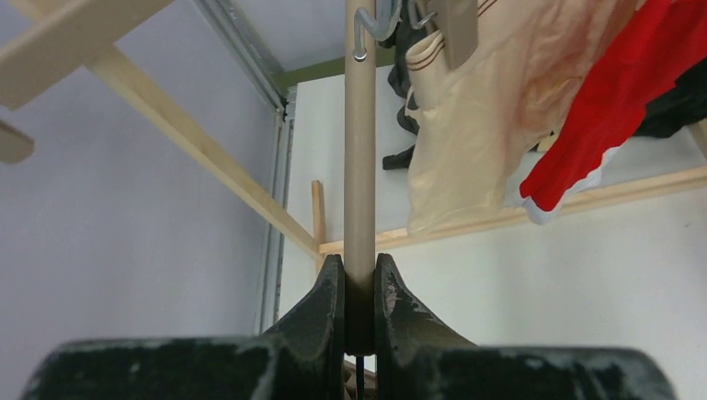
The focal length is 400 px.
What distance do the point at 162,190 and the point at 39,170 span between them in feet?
0.506

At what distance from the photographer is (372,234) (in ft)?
0.414

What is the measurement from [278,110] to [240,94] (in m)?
0.124

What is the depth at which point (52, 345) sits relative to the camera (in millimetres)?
361

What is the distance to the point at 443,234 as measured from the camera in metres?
0.598

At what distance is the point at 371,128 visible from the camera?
128mm

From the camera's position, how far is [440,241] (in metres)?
0.607

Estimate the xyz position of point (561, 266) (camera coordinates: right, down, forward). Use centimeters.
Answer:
(29.2, 9.3, 54.1)

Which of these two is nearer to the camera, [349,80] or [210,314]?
[349,80]

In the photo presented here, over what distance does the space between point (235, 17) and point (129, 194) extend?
0.407 m

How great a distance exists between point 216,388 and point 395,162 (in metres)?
0.640

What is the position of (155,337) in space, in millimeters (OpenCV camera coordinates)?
(-246, 171, 498)

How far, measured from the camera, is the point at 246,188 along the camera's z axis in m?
0.422

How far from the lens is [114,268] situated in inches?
17.11

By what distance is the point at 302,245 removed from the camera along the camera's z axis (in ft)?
1.843

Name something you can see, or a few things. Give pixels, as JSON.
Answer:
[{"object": "wooden hanger bar", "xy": [359, 153]}]

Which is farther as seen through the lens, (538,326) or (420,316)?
(538,326)
